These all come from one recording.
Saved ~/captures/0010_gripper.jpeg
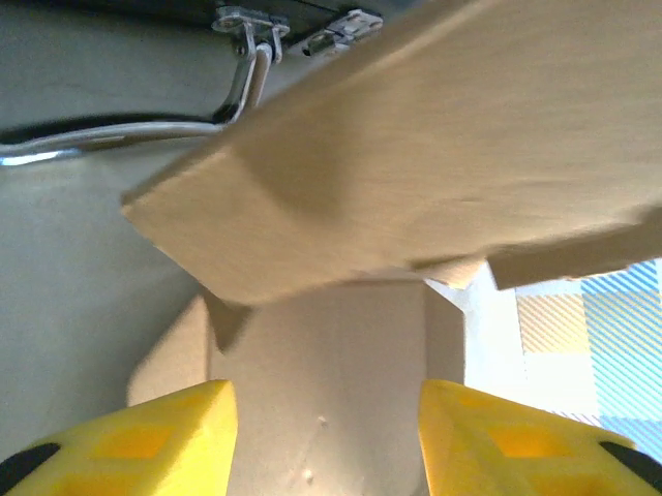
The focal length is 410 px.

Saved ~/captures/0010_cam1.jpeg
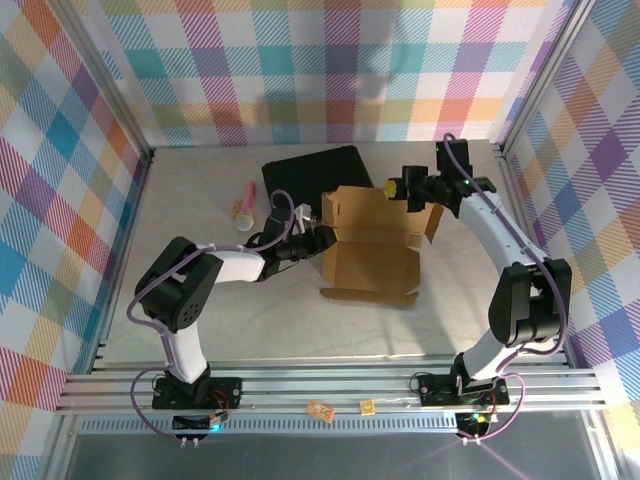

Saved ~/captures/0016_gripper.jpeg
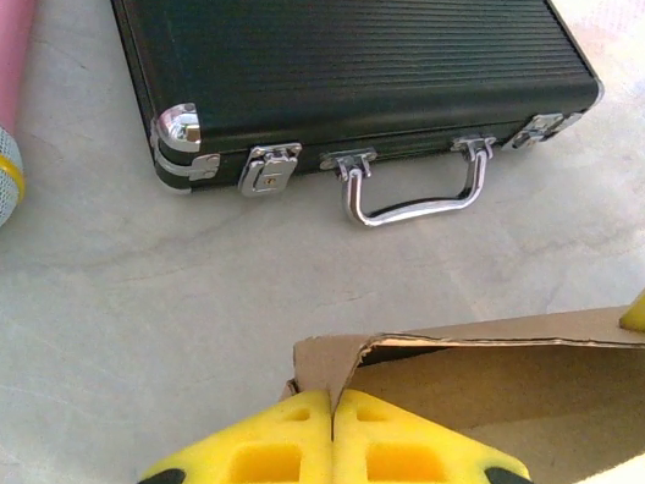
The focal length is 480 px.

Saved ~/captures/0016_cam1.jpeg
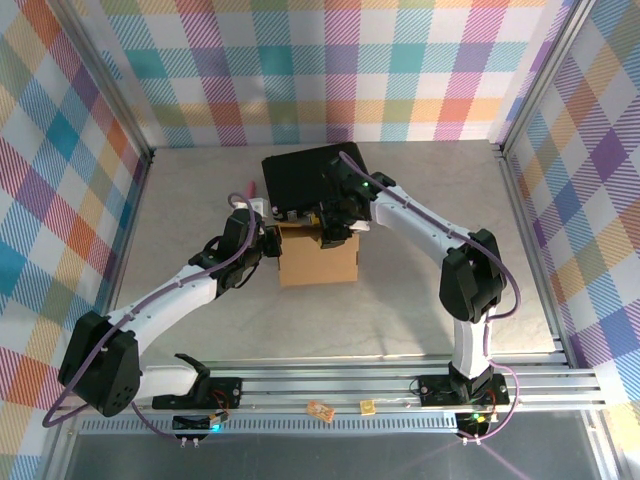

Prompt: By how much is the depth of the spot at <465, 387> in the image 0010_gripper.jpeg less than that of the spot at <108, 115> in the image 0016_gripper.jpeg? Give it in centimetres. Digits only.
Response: 17.9

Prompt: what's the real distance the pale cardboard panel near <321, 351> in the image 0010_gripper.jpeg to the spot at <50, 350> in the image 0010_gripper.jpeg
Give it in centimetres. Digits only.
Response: 11.8

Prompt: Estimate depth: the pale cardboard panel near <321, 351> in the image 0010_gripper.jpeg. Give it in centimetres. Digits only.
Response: 19.9

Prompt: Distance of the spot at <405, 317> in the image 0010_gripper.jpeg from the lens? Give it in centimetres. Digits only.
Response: 27.2

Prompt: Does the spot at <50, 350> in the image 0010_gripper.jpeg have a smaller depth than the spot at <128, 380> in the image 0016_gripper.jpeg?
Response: Yes

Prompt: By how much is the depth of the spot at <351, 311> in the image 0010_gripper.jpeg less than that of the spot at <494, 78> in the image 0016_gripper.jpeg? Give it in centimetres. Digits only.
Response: 6.2

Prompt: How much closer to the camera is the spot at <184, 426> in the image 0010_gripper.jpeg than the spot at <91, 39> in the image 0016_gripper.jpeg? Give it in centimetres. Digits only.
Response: 21.0

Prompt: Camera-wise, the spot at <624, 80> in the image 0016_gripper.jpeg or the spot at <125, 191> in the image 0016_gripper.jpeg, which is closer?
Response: spot at <125, 191> in the image 0016_gripper.jpeg

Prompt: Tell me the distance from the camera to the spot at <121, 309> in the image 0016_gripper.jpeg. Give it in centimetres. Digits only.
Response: 22.7

